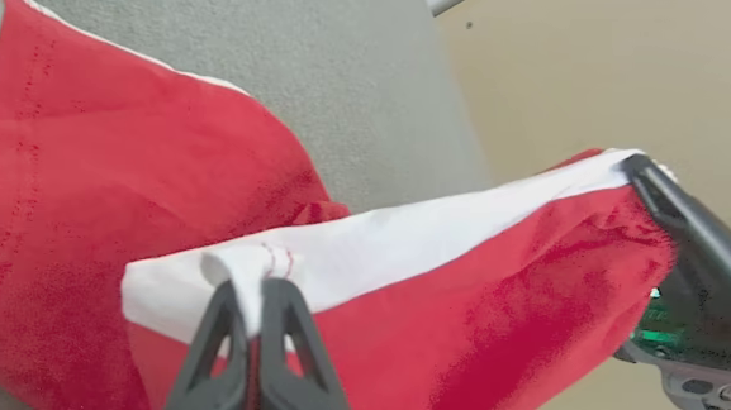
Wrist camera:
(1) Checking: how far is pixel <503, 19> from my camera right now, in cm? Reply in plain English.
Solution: The estimated depth of pixel <503, 19> from the camera is 104.9 centimeters.
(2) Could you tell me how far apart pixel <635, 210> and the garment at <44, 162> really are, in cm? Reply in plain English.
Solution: The 3D distance between pixel <635, 210> and the garment at <44, 162> comes to 21.5 centimeters.
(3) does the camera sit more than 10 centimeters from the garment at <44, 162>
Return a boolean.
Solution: True
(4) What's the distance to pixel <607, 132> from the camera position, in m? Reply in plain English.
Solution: From where the picture was taken, pixel <607, 132> is about 1.027 meters away.
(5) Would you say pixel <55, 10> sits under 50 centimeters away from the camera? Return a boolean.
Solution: True
